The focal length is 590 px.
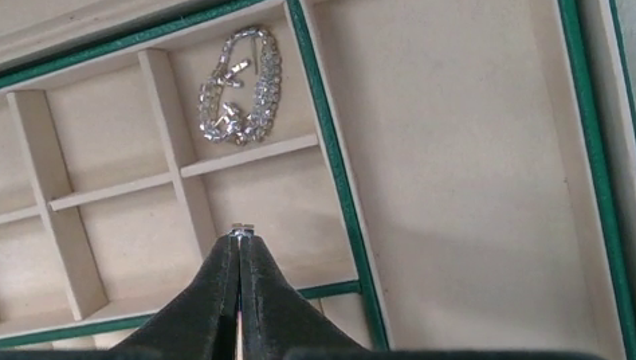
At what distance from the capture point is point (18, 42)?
6.82 inches

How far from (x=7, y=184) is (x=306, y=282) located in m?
0.115

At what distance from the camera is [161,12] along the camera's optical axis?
16.3cm

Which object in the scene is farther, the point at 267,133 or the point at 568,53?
the point at 267,133

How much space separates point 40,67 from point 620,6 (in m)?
0.189

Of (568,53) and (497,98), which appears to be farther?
(497,98)

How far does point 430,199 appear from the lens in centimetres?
18.1

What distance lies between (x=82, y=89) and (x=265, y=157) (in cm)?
6.7

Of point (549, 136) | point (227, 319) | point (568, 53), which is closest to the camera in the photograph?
point (227, 319)

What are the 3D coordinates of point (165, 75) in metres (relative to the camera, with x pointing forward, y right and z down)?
(0.177, -0.047, -0.032)

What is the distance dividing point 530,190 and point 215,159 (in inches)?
3.64

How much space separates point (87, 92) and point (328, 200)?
8.8cm

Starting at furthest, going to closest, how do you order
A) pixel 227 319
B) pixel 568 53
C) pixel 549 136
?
pixel 549 136
pixel 568 53
pixel 227 319

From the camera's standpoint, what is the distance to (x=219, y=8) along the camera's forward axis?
16.3cm

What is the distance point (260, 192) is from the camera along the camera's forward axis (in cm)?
18.6

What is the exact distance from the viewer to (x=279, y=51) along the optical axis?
0.177 meters

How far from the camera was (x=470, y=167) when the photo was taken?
17.8 cm

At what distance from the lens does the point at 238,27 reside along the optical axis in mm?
173

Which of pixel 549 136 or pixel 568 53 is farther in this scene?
pixel 549 136

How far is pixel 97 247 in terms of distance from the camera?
198 millimetres

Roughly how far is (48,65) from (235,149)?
0.210 feet

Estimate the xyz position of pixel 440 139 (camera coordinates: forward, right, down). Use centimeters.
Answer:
(17.8, 3.6, -1.2)

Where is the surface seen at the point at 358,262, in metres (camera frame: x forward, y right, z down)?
(0.169, 0.011, 0.024)
